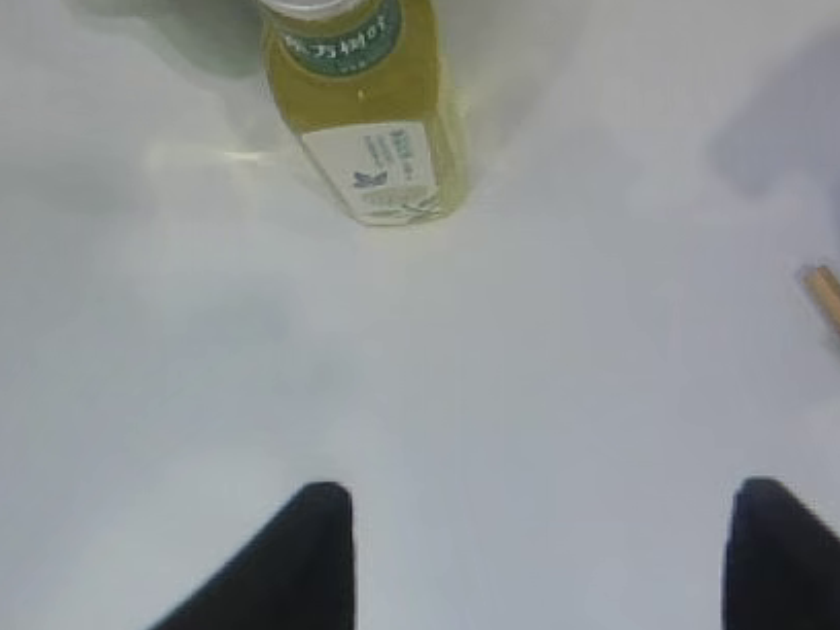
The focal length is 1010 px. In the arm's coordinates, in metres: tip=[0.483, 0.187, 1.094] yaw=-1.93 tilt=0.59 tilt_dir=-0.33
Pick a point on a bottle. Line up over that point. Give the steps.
Bottle: at (353, 64)
Spot straight below the gripper: (544, 524)
Error right in the picture ≈ -0.062 m
Error up in the picture ≈ 0.145 m
Picture right, in the arm's axes = (cos(yaw), sin(yaw)) = (cos(-1.93), sin(-1.93)) = (-0.352, -0.936)
Picture up, in the arm's axes = (-sin(yaw), cos(yaw)) = (0.936, -0.352)
Move = error right · picture right + error up · picture up = -0.062 · (-0.352, -0.936) + 0.145 · (0.936, -0.352) = (0.158, 0.007) m
New position = tip + move = (0.483, 0.187) + (0.158, 0.007) = (0.641, 0.194) m
Length of the move = √(0.158² + 0.007²) = 0.158 m
Lined up before moving (within 0.02 m)? 0.158 ≥ 0.02, so no
